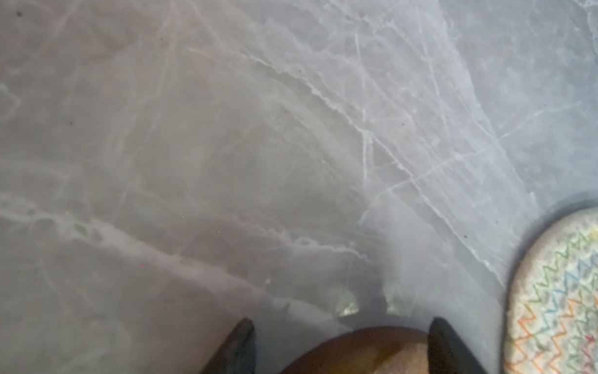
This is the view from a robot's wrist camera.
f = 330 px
Depth reading at the spot at 179,312? (in centimeters)
10.3
whats closer to the camera the spot at 585,127 or the spot at 123,292
spot at 123,292
The spot at 186,133 — depth? (in centimeters)
10.2
How far away does the spot at 549,13 sit from the point where this was shot? (in centimeters)
12.4
Depth estimate for the spot at 176,253, please. (in centimeters)
10.3
camera to the spot at 406,167 distance pls
(in centimeters)
11.4
